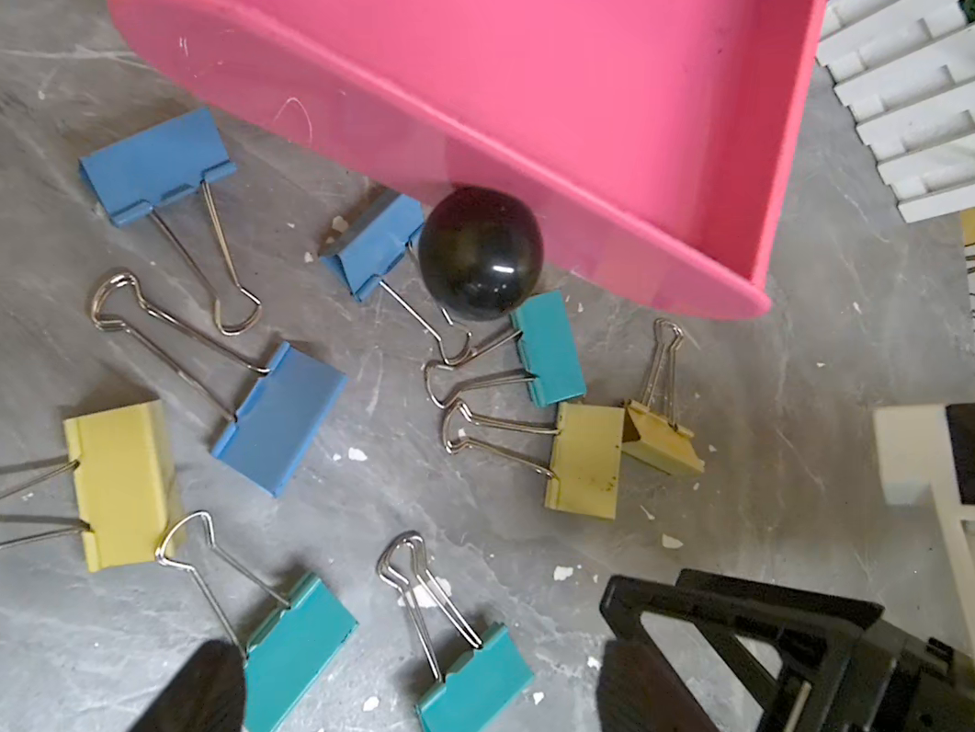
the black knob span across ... 2.9 centimetres
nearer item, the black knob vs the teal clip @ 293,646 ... The black knob
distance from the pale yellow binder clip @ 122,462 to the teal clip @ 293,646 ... 9.0 centimetres
